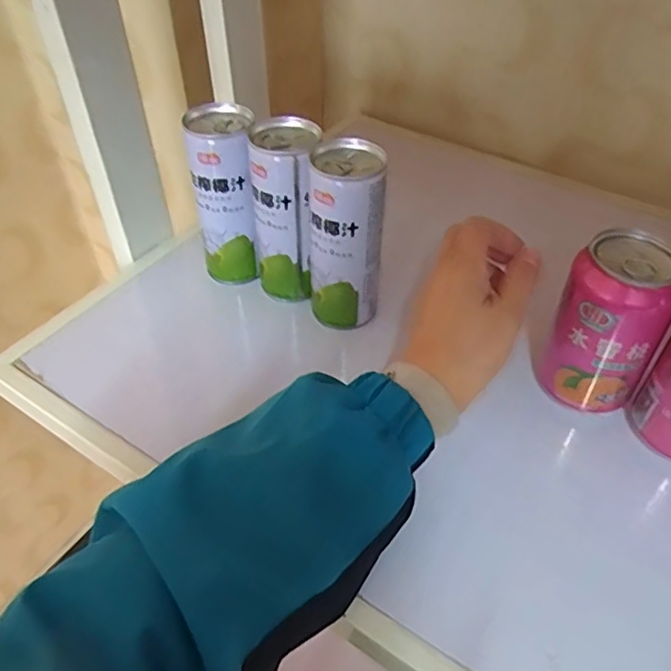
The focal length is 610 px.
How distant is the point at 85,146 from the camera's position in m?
0.454

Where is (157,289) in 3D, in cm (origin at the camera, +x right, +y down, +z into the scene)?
(-15.5, -4.0, 53.3)

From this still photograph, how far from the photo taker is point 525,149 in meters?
0.672

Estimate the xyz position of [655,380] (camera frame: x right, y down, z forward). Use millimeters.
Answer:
(197, 27, 378)

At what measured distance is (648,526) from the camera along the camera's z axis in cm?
35.7

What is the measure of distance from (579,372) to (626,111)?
1.121ft

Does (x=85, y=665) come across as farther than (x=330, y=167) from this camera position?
No

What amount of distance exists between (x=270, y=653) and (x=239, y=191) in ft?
0.999

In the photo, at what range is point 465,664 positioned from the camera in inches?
11.96

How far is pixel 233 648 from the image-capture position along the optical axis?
0.910ft

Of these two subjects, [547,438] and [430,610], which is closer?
[430,610]

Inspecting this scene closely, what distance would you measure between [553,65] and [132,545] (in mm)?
575

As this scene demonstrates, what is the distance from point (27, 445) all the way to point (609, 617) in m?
0.799

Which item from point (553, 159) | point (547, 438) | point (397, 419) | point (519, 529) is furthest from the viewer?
point (553, 159)

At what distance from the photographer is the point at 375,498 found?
1.001 feet

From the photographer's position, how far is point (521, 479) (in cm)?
36.9

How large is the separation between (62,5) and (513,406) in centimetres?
38.5

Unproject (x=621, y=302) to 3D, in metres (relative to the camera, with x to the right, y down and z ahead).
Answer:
(0.168, -0.019, 0.361)

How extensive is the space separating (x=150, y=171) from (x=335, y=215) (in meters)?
0.197

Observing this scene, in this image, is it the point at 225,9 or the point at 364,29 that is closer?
the point at 225,9

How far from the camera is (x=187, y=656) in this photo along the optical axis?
0.883ft

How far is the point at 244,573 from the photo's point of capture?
0.280 metres

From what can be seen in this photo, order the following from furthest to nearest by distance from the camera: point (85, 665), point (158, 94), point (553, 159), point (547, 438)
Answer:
point (553, 159)
point (158, 94)
point (547, 438)
point (85, 665)
